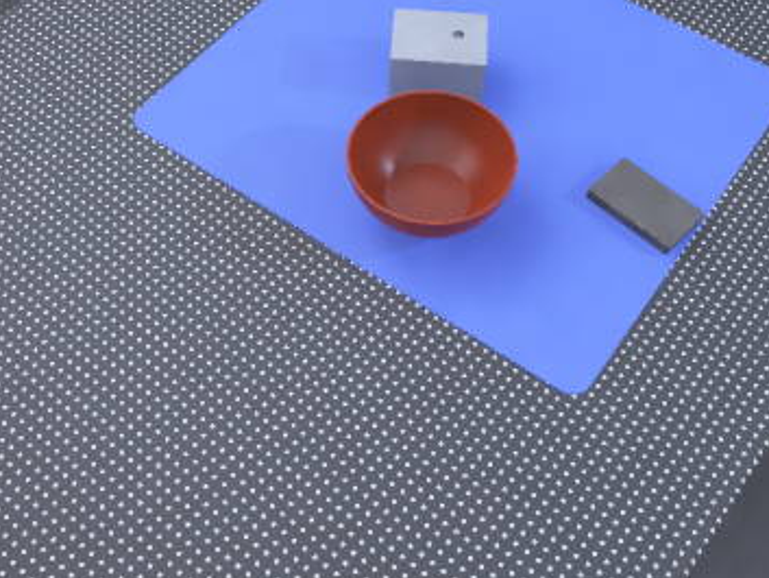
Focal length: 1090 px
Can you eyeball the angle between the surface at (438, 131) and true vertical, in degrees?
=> 34
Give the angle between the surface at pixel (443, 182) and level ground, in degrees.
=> 0
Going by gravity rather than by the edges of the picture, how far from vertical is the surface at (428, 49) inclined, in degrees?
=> 89
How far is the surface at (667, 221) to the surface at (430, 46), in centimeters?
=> 24
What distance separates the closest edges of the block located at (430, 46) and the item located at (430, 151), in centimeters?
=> 4
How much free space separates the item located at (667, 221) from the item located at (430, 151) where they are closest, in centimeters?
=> 7
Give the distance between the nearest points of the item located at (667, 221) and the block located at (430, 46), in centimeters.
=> 13
